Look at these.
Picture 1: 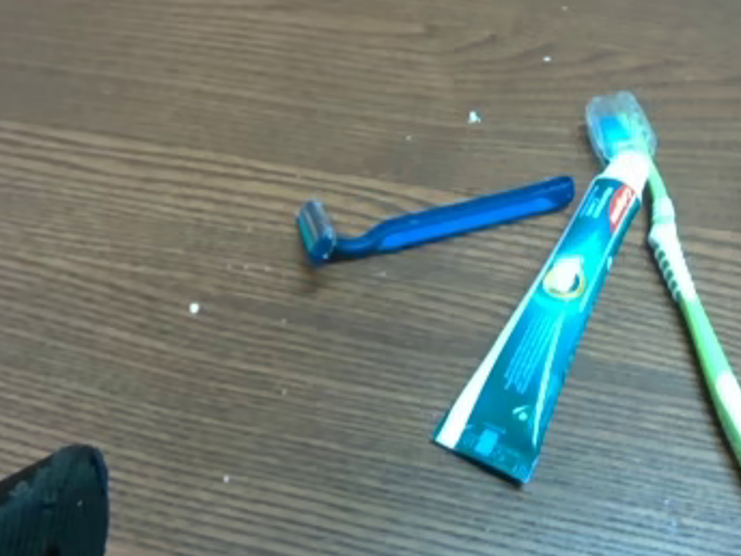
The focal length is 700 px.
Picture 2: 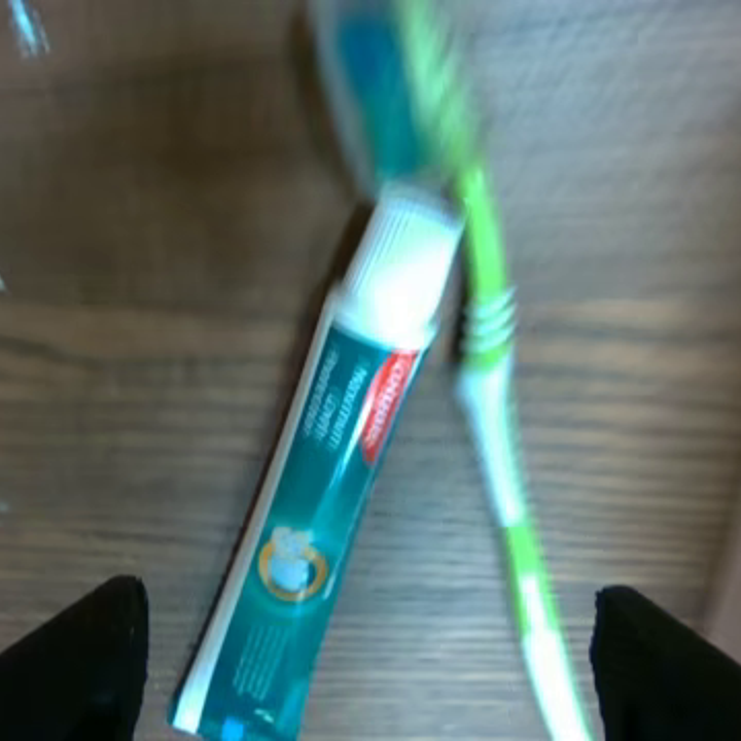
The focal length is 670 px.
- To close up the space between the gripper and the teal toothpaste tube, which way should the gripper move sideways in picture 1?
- Right
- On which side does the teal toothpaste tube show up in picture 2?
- Left
